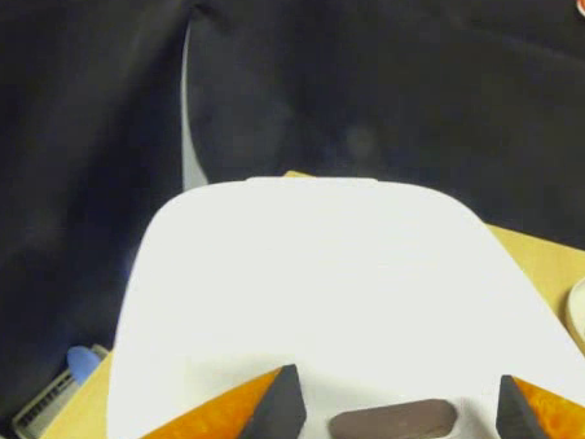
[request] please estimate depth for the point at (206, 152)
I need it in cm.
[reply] From the lens, the point at (206, 152) is about 92.0 centimeters away.
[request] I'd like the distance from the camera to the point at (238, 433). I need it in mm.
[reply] The distance between the lens and the point at (238, 433) is 113 millimeters.
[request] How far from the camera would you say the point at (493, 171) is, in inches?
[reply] The distance between the lens and the point at (493, 171) is 21.7 inches.
